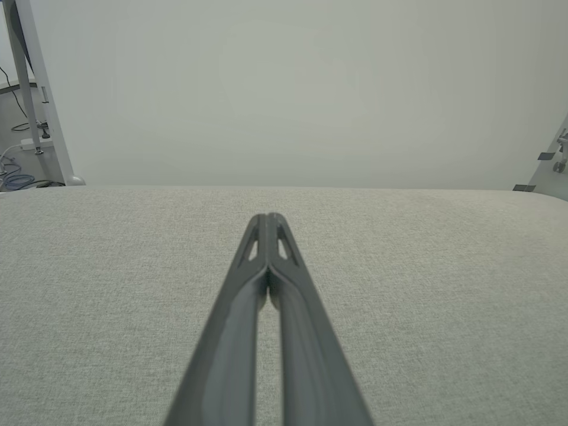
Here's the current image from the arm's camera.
relative depth pixel (x=234, y=16) wrt pixel (x=51, y=352)	318 mm.
relative depth pixel (x=403, y=260) wrt pixel (x=106, y=283)	78 mm.
relative depth pixel (x=0, y=74) wrt pixel (x=549, y=352)	1804 mm.
